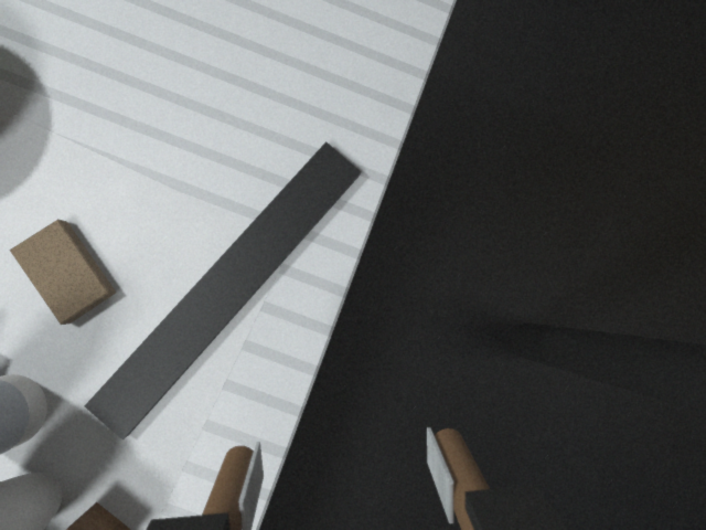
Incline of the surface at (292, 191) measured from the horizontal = 0 deg
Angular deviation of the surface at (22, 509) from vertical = 6 deg
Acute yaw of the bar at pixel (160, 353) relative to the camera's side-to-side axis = 49 deg
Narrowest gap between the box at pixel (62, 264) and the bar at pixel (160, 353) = 36 millimeters
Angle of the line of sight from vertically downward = 6 deg
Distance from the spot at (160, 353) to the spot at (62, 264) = 82 millimeters
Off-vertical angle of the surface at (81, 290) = 90 deg
